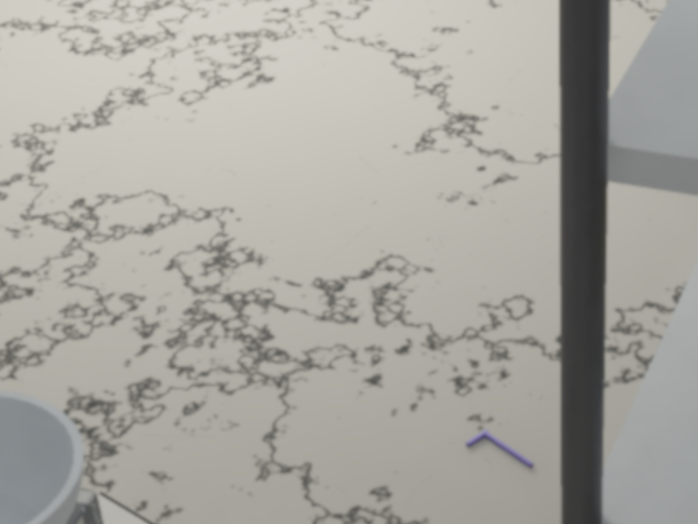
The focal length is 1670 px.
Which one is farther, camera-wise: the spot at (437, 385) or the spot at (210, 153)?
=> The spot at (210, 153).
Which one is farther, camera-wise: the spot at (463, 56) or the spot at (208, 322)?
=> The spot at (463, 56).
Which one is farther, camera-wise: the spot at (396, 148) or the spot at (650, 169)?
=> The spot at (396, 148).
Depth reading at the spot at (583, 484)? No need to be exact.
=> About 66 centimeters.
how far away is the spot at (650, 169) from the spot at (208, 322)
No need to be exact.
=> About 32 centimeters.
